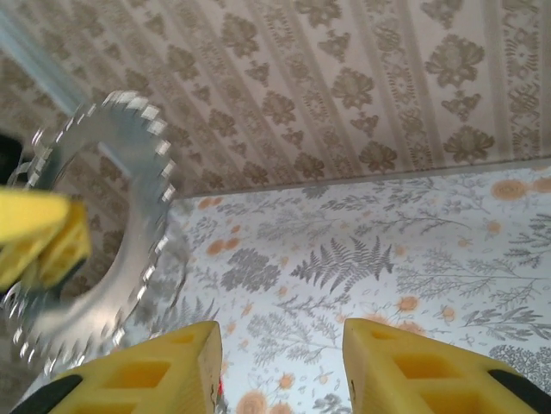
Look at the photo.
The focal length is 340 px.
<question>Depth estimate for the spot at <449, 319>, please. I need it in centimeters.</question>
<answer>It's 37.0 cm away.</answer>
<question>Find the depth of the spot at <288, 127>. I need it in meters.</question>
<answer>It's about 0.626 m away.</answer>
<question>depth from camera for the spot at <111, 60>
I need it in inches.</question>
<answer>About 26.6 in from the camera.</answer>
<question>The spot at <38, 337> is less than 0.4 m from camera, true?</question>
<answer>Yes</answer>
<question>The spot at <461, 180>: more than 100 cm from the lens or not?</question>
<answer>No</answer>
